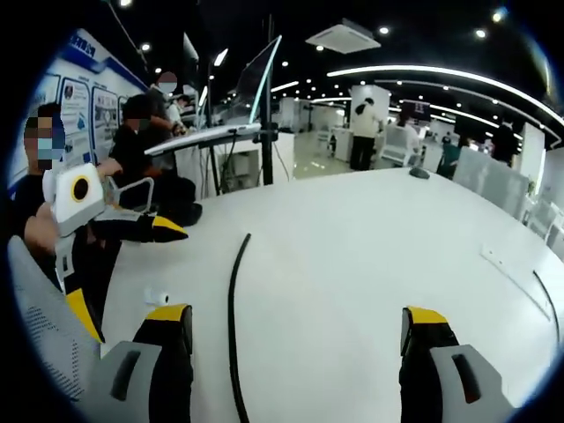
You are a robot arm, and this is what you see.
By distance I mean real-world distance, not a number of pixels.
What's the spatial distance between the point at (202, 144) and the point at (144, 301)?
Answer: ~33.3 cm
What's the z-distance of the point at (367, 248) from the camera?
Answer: The camera is 24.7 cm from the point at (367, 248).
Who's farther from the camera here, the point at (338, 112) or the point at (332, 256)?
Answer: The point at (338, 112).
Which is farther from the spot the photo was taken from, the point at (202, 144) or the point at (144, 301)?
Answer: the point at (202, 144)
